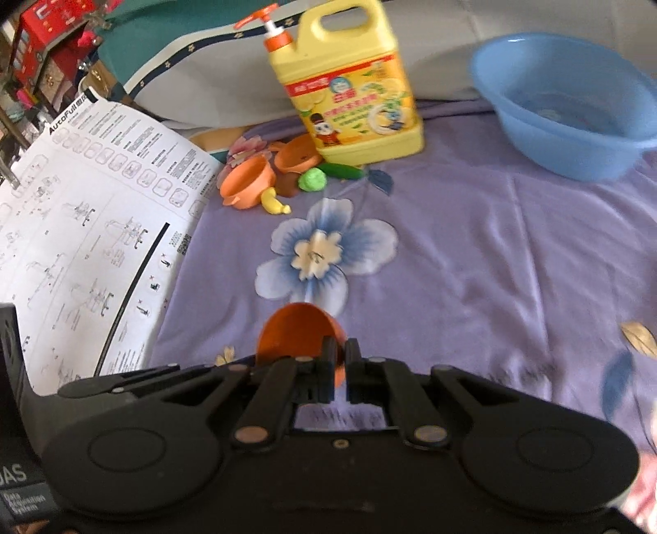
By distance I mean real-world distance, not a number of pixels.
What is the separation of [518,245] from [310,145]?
1.150 ft

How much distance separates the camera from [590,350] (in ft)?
0.591

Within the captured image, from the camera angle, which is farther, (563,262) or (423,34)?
(423,34)

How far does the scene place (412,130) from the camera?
35.4 cm

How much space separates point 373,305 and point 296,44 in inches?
12.08

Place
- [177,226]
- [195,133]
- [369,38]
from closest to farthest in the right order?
[369,38] → [177,226] → [195,133]

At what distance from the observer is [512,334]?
0.221m

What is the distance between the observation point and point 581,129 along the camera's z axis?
0.934ft

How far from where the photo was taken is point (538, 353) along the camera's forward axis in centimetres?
20.2

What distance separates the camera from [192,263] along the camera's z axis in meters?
0.443

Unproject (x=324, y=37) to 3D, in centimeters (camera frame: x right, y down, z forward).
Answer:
(-1.6, -26.1, 26.8)

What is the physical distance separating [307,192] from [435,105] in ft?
0.779

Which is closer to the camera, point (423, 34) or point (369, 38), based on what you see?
point (369, 38)

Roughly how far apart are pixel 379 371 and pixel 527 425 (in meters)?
0.053

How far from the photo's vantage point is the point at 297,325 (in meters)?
0.170

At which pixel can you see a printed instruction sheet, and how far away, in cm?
(82, 214), 40.8 cm

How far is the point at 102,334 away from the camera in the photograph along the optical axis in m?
0.376

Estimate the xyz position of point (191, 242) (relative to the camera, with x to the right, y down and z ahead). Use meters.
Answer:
(-0.248, -0.049, 0.471)
